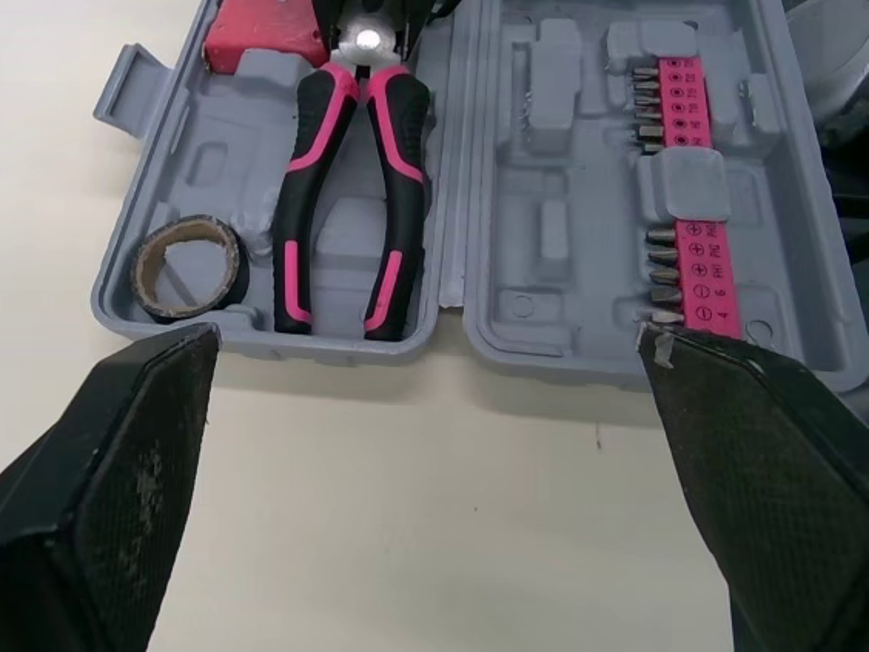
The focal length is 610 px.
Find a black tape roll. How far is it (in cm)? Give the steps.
Pixel: (196, 227)
Endpoints: (132, 284), (244, 250)
Size in pixels = sqrt((244 - 132)^2 + (284 - 250)^2) = 117 px
Actual size: about 4.1 cm
Distance = focal length * actual size / size in pixels = 610 * 4.1 / 117 = 21.4 cm
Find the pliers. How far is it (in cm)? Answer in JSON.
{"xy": [373, 16], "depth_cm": 22.5}
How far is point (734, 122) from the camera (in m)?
0.222
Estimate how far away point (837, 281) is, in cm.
18.7
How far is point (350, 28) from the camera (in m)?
0.227
